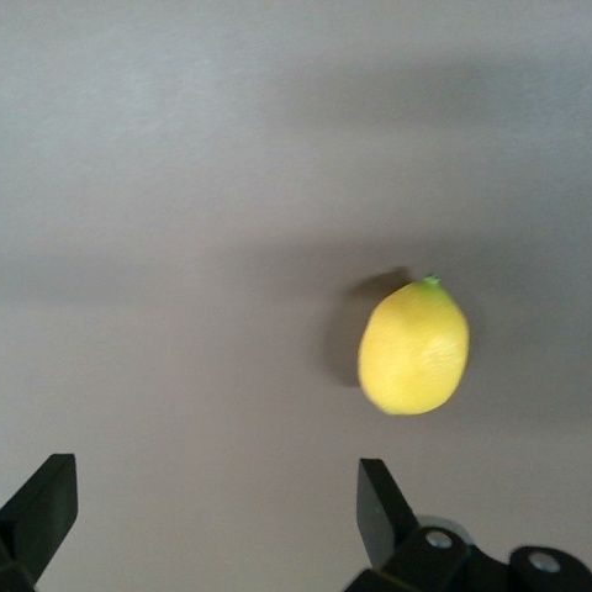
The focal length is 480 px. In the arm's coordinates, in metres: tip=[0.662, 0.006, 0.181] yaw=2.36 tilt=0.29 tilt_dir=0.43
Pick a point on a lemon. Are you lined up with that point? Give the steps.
Lemon: at (415, 339)
Going straight down, the gripper lands at: (259, 295)
Offset right in the picture ≈ 0.096 m
Offset up in the picture ≈ -0.006 m
Picture right, in the arm's axes = (cos(yaw), sin(yaw)) = (cos(2.36), sin(2.36)) = (-0.710, 0.704)
Picture up, in the arm's axes = (-sin(yaw), cos(yaw)) = (-0.704, -0.710)
Move = offset right × picture right + offset up × picture up = 0.096 × (-0.710, 0.704) + (-0.006) × (-0.704, -0.710) = (-0.064, 0.072) m
Goal = tip + move = (0.662, 0.006) + (-0.064, 0.072) = (0.598, 0.078) m
Length of the move = √((-0.064)² + 0.072²) = 0.096 m
Lined up (within 0.02 m)? 0.096 ≥ 0.02, so no
